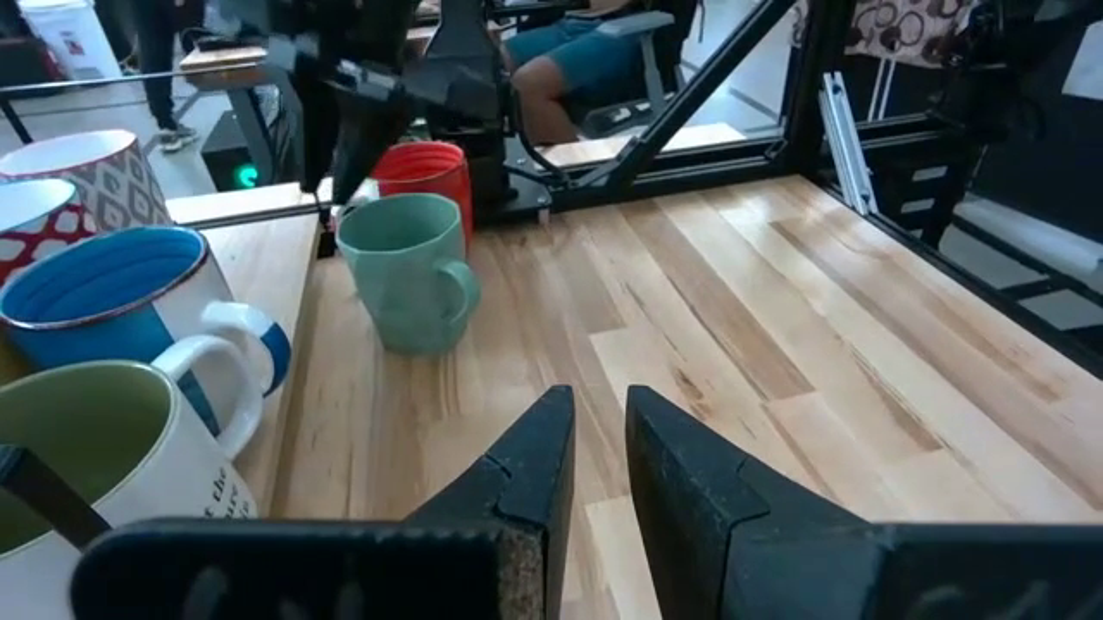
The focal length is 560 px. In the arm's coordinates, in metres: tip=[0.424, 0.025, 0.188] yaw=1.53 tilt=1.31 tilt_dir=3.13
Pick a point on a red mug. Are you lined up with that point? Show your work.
Red mug: pixel (47, 223)
Where the gripper would land if lowered straight down: below the picture
Error right in the picture ≈ -0.298 m
Error up in the picture ≈ 0.202 m
Picture right, in the arm's axes = (cos(yaw), sin(yaw)) = (cos(1.53), sin(1.53)) = (0.041, 0.999)
Picture up, in the arm's axes = (-sin(yaw), cos(yaw)) = (-0.999, 0.041)
Move = error right * picture right + error up * picture up = -0.298 * (0.041, 0.999) + 0.202 * (-0.999, 0.041) = (-0.214, -0.289) m
Goal = tip + move = (0.424, 0.025) + (-0.214, -0.289) = (0.210, -0.264) m
Distance to move = sqrt((-0.214)^2 + (-0.289)^2) = 0.360 m
Lined up (within 0.02 m)? 0.360 >= 0.02, so no
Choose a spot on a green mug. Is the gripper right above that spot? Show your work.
Green mug: pixel (400, 231)
Where the gripper would land if lowered straight down: below the picture
Error right in the picture ≈ -0.140 m
Error up in the picture ≈ 0.309 m
Picture right, in the arm's axes = (cos(yaw), sin(yaw)) = (cos(1.53), sin(1.53)) = (0.041, 0.999)
Picture up, in the arm's axes = (-sin(yaw), cos(yaw)) = (-0.999, 0.041)
Move = error right * picture right + error up * picture up = -0.140 * (0.041, 0.999) + 0.309 * (-0.999, 0.041) = (-0.314, -0.127) m
Goal = tip + move = (0.424, 0.025) + (-0.314, -0.127) = (0.110, -0.102) m
Distance to move = sqrt((-0.314)^2 + (-0.127)^2) = 0.339 m
Lined up (within 0.02 m)? 0.339 >= 0.02, so no
